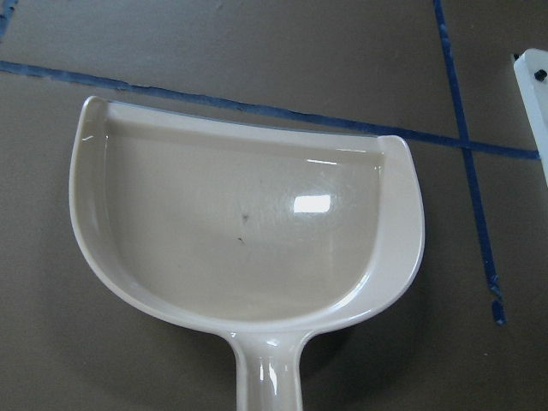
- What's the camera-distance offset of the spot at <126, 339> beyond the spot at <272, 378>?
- 3.2 cm
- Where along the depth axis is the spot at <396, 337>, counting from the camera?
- 27.5 cm
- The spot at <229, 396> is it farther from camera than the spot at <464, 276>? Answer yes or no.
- no
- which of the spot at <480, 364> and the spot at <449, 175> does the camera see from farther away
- the spot at <449, 175>
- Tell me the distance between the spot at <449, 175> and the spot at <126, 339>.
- 28.2 cm
